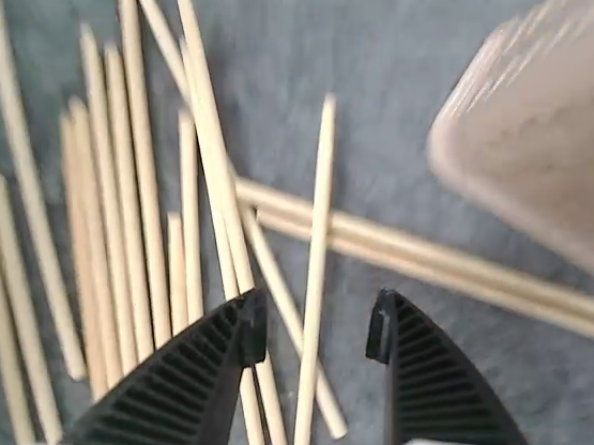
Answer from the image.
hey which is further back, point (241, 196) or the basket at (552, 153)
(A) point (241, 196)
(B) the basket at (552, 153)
A
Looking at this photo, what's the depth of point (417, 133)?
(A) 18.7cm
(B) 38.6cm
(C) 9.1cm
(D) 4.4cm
A
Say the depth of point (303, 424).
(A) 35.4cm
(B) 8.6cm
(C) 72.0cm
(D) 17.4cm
D
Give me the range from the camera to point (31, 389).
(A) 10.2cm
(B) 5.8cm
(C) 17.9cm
C
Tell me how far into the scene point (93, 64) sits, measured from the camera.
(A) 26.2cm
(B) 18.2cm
B
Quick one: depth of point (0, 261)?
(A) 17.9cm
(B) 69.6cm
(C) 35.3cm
A
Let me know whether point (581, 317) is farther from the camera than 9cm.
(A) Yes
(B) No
A
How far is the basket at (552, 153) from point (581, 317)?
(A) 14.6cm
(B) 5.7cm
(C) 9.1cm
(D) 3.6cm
C
